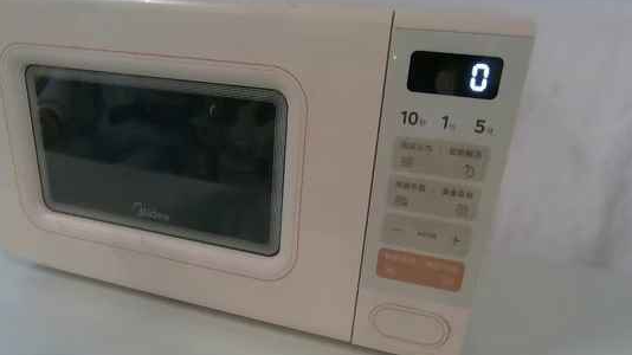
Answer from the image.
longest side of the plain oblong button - 5.6 cm
